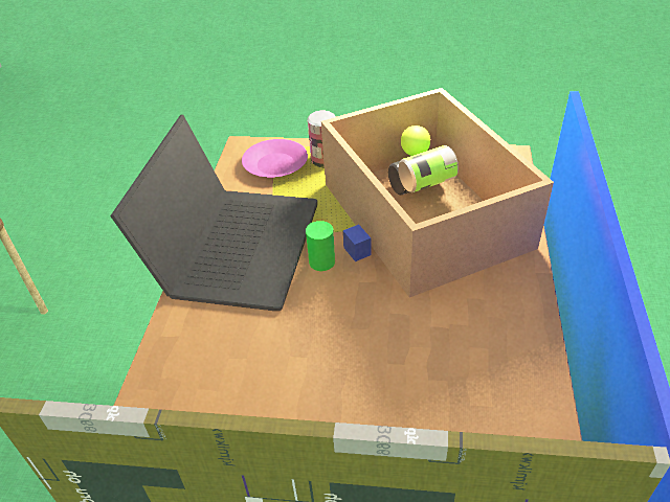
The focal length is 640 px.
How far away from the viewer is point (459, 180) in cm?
148.0

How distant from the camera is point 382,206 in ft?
3.95

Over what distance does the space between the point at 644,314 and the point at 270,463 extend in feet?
2.01

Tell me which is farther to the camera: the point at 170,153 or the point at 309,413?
the point at 170,153

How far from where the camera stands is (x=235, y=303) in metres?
1.22

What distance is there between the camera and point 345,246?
1321 millimetres

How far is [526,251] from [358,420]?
51.2 centimetres

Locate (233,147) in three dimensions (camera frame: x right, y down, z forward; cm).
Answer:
(-25.4, -26.0, 162.4)

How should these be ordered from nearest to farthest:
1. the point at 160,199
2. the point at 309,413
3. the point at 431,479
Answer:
the point at 431,479
the point at 309,413
the point at 160,199

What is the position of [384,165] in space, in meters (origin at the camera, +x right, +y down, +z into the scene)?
(0.118, -0.202, 1.519)

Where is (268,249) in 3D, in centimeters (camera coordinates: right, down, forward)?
(-13.7, -0.3, 132.5)

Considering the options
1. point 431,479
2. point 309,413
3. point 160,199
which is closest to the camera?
point 431,479

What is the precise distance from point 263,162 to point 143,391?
66.7cm

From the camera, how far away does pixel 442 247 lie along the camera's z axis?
117.2cm

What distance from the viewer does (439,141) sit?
1525 millimetres

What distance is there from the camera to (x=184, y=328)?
1196 millimetres

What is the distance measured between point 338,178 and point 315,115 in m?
0.19

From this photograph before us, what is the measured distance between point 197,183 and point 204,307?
0.29 metres

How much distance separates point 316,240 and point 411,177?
0.834 ft

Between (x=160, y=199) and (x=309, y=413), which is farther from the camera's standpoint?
(x=160, y=199)

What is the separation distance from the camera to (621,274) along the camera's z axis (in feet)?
3.46

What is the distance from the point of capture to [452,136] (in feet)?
4.78
